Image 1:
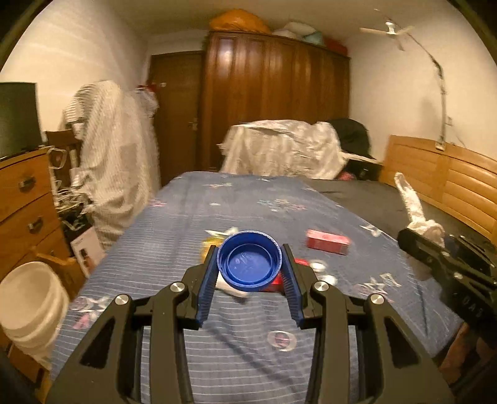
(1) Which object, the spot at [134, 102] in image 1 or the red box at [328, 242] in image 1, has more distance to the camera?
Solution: spot at [134, 102] in image 1
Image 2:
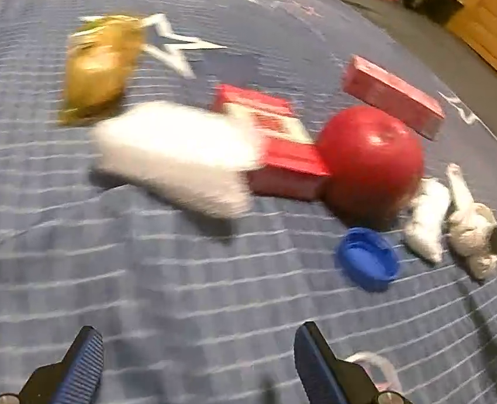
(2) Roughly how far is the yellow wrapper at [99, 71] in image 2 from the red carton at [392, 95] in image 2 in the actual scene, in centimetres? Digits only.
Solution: 31.2
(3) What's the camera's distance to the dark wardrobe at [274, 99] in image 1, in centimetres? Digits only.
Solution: 195.9
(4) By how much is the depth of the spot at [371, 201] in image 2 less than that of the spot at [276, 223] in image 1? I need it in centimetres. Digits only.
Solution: 45.4
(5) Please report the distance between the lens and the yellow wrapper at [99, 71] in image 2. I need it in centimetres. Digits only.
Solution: 19.4
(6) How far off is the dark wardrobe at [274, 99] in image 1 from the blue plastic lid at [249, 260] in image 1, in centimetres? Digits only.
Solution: 225.9
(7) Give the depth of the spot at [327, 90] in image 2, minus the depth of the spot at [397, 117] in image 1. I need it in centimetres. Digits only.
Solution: -101.6
